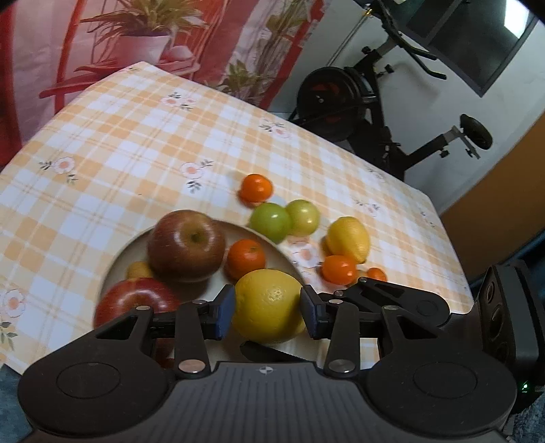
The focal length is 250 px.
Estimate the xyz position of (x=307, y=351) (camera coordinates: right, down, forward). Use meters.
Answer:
(0.038, 0.110, 0.213)

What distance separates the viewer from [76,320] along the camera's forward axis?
0.156 meters

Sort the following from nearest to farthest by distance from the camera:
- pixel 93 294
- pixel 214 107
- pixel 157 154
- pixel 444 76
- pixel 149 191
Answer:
pixel 93 294, pixel 149 191, pixel 157 154, pixel 214 107, pixel 444 76

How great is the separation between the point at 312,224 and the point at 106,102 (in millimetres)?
368

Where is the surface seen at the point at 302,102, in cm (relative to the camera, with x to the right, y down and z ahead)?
(22.7, -79.8, 142.9)

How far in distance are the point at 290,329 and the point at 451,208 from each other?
973mm

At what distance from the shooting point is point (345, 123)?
129.5 centimetres

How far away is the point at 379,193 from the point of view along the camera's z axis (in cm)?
50.4

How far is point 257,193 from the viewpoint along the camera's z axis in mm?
301

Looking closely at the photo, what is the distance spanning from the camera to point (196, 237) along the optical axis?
18.9 cm

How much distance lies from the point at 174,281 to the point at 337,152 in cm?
46.1

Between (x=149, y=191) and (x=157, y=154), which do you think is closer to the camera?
(x=149, y=191)

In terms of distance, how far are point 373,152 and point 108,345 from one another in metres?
1.403

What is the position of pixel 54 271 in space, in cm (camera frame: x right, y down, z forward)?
(-18.8, 3.6, 16.6)

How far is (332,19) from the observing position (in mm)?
1104

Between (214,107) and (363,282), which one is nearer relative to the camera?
(363,282)

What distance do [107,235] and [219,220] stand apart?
0.113m

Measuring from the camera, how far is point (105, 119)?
0.290 meters

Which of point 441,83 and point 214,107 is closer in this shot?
point 214,107

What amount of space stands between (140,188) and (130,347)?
23.3 centimetres

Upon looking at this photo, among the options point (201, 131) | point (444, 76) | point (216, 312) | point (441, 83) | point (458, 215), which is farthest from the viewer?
point (441, 83)

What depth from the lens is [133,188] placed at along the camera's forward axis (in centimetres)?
25.3

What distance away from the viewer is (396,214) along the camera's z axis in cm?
48.6
